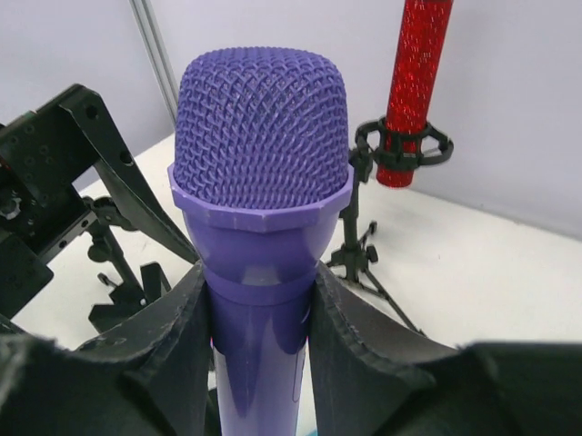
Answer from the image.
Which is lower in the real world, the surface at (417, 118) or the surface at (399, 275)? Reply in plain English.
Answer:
It's the surface at (399, 275).
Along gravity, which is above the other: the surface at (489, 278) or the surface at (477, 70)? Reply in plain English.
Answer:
It's the surface at (477, 70).
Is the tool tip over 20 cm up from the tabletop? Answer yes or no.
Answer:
Yes
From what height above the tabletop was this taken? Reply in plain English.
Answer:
The camera is at 39.6 cm.
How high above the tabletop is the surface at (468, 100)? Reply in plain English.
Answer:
It's 14.5 cm up.
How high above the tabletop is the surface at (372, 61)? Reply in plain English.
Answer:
Its height is 18.0 cm.
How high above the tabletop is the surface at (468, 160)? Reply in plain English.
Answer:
It's 5.9 cm up.
